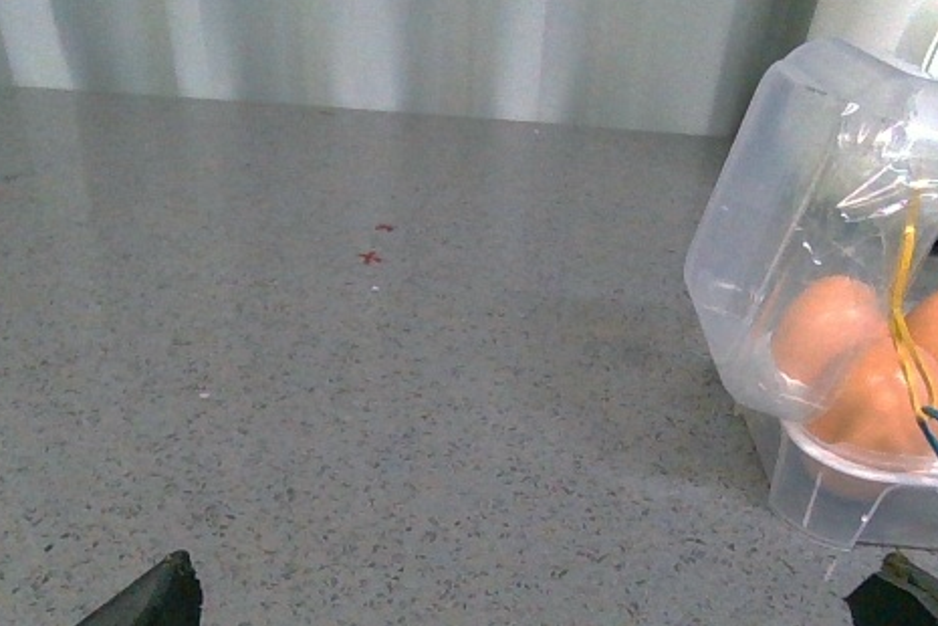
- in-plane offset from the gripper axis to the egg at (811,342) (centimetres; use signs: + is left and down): [-10.3, 3.6]
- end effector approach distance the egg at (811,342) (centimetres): 15.0
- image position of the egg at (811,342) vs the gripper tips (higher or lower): higher
